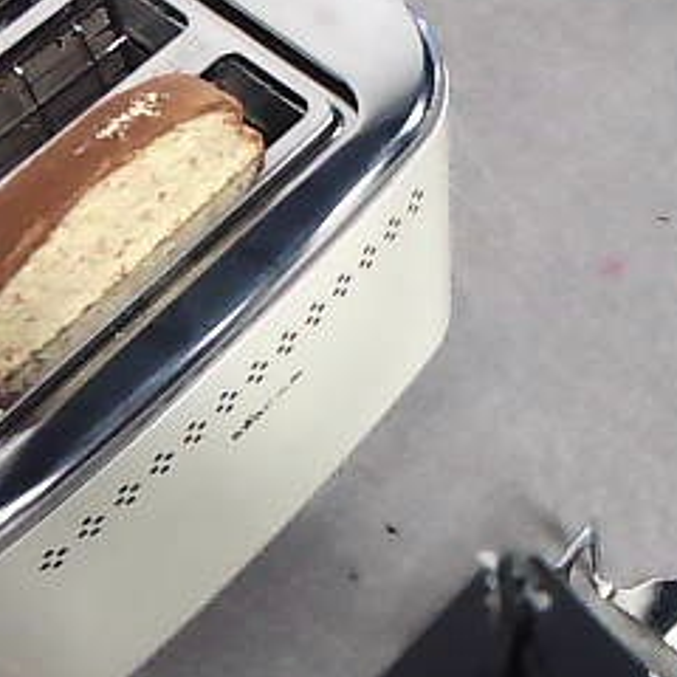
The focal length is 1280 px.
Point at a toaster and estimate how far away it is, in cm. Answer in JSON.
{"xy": [38, 537], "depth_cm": 35.8}
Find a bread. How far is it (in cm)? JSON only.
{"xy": [119, 193], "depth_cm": 36.0}
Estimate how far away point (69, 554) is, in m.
0.377
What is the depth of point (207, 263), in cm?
38.0
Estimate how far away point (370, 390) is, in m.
0.503
